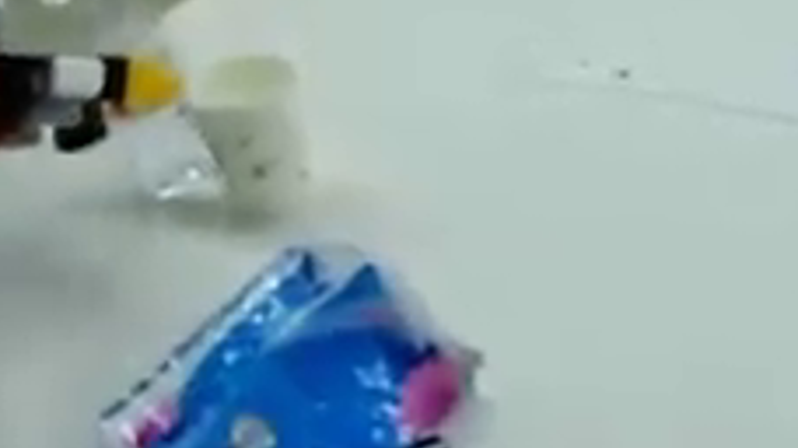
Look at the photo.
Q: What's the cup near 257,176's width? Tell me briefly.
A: Looks like 0.055 meters.
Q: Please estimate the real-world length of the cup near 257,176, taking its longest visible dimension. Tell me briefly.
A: It measures roughly 0.102 meters.
